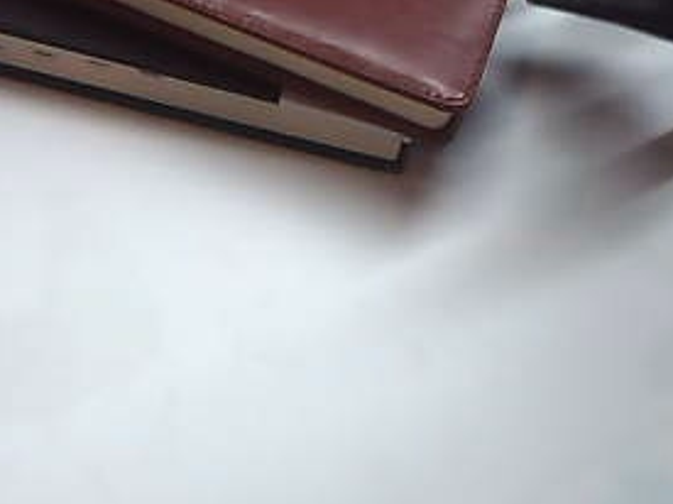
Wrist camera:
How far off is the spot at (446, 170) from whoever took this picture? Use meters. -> That's 0.444 m.
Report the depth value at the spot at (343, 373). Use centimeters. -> It's about 38.1 cm away.
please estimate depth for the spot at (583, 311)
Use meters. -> 0.417 m from the camera.
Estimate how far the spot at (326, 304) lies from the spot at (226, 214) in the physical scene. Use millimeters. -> Roughly 51 mm.
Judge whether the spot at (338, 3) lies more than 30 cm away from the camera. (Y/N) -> Y
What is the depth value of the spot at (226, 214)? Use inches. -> Looks like 16.1 in.
